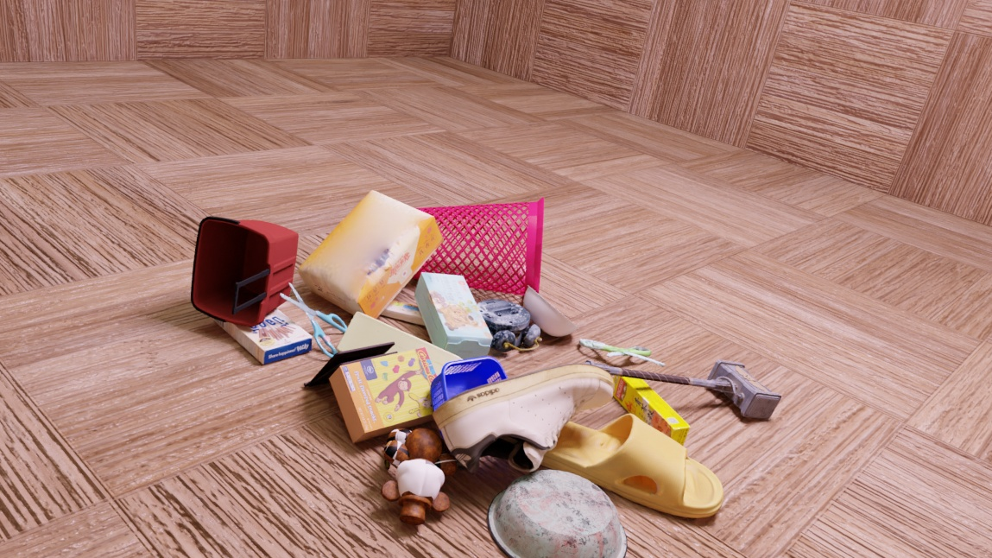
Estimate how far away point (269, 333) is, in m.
1.148
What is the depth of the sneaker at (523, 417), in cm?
92.5
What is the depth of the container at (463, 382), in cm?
98.5
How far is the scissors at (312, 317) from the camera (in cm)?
117.2
